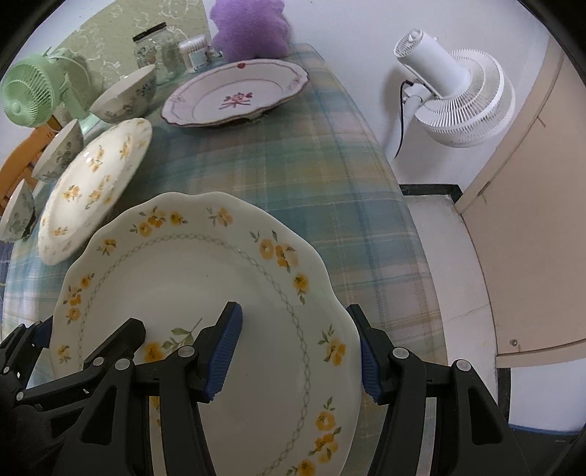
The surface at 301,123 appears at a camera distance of 0.20 meters.
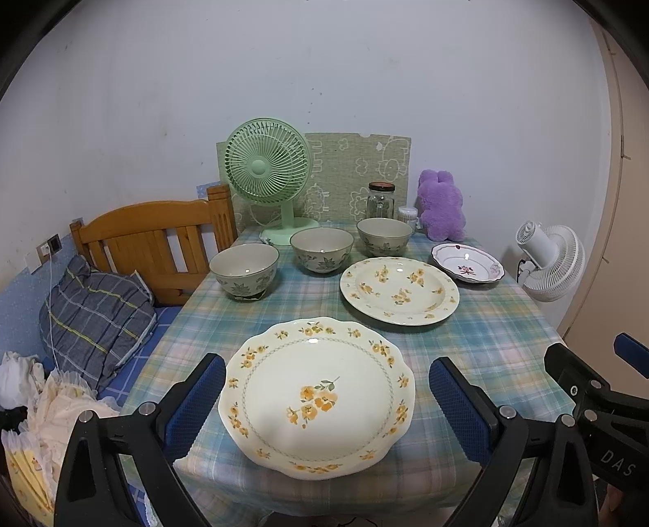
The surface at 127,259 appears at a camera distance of 0.85 meters.
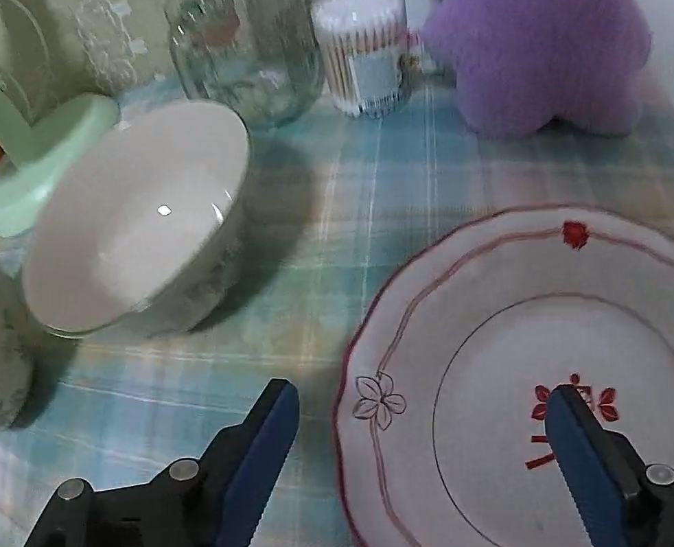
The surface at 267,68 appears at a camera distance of 0.23 meters.
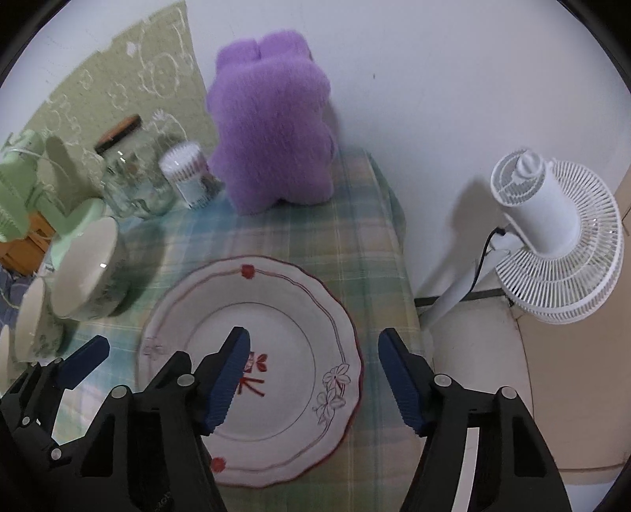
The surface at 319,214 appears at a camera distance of 0.26 meters.
